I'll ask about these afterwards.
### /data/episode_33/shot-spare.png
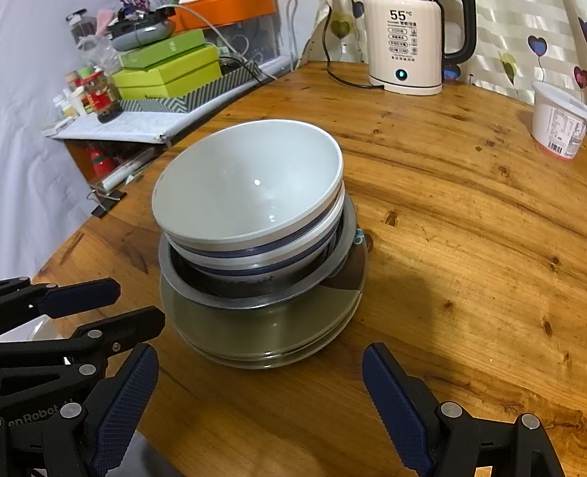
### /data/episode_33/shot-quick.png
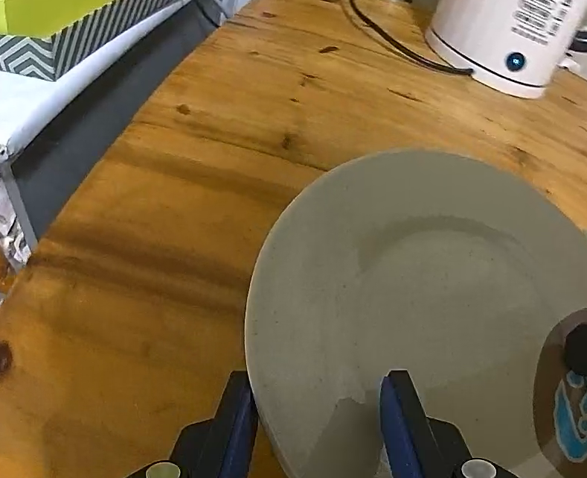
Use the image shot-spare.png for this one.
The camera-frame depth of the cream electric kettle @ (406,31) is 38.9 centimeters.
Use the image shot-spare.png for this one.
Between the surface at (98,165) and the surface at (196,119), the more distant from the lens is the surface at (98,165).
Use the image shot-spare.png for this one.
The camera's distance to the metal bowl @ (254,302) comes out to 14.9 centimeters.
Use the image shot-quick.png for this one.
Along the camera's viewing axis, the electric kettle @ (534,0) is 32.5 centimeters out.
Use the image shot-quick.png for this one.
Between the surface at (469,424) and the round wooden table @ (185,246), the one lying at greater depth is the round wooden table @ (185,246).
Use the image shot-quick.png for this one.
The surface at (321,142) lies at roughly 28.4 centimeters from the camera.
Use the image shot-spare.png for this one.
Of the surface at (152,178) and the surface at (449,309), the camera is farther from the surface at (152,178).
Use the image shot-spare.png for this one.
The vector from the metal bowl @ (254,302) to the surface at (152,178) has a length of 30.2 centimeters.
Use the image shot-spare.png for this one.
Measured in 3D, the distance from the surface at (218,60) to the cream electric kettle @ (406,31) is 39.0 centimeters.
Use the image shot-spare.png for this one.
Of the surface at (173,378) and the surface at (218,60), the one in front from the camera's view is the surface at (173,378).
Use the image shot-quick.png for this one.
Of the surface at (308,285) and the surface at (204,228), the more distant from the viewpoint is the surface at (204,228).
